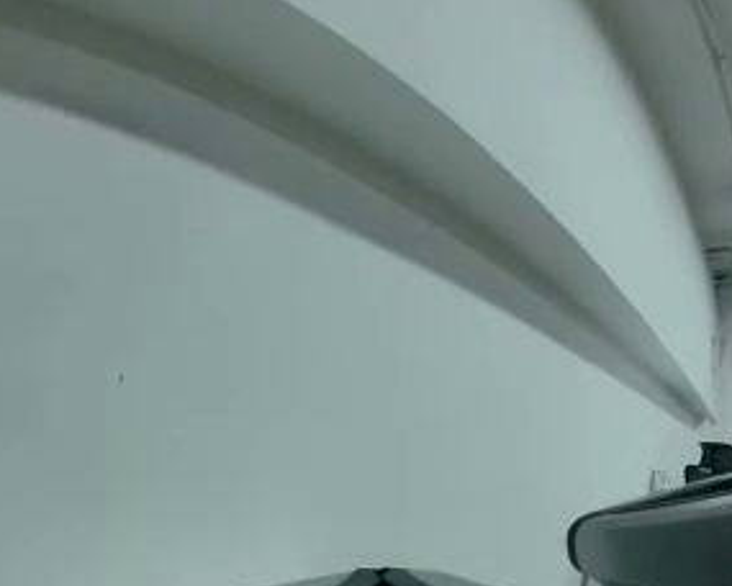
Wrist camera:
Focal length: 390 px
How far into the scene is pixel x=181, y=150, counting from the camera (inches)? 19.4 in
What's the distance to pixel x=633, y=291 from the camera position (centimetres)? 104.6 cm
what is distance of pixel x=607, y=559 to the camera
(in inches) 4.0 in
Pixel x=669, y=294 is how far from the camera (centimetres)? 142.9 cm
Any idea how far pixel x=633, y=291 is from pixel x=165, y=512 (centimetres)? 127.6 cm
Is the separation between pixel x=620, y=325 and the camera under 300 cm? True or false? true
